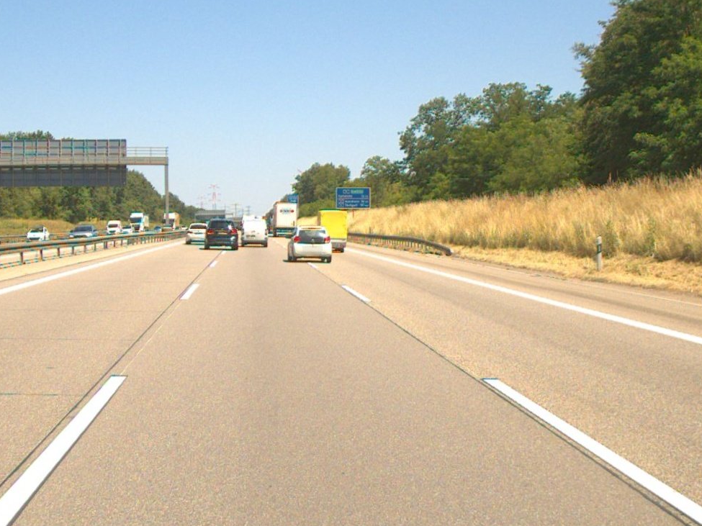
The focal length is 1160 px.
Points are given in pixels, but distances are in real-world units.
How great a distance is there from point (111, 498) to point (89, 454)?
4.14 feet

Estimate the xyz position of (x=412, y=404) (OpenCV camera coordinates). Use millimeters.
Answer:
(514, 1137, 9917)

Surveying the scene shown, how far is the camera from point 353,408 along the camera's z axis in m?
9.59

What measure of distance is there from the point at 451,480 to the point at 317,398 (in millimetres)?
3234

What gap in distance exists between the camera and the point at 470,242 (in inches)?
2468

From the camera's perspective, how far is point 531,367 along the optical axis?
12.6m

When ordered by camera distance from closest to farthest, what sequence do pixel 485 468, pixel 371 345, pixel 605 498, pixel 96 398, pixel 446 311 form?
pixel 605 498 < pixel 485 468 < pixel 96 398 < pixel 371 345 < pixel 446 311

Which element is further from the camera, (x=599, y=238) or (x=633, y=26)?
(x=633, y=26)

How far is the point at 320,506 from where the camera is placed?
6.31 metres

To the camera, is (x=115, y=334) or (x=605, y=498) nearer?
(x=605, y=498)

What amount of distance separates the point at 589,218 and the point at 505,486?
122ft

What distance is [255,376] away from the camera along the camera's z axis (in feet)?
37.3

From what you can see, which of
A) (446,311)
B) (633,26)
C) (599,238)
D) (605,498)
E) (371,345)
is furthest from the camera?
(633,26)

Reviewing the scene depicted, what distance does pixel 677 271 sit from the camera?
3171 centimetres

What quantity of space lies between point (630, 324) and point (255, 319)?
5.82 m

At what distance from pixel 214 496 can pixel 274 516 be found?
0.45 m

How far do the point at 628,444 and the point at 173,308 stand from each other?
13.0 m

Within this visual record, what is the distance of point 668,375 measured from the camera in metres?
12.1

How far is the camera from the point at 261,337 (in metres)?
15.3

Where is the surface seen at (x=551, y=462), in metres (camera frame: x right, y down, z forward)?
(1.27, 1.20, 7.54)

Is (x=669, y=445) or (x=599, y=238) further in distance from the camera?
(x=599, y=238)

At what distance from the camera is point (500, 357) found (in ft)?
44.7

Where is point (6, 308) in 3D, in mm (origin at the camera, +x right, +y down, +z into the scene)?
(-5937, 754, 19740)
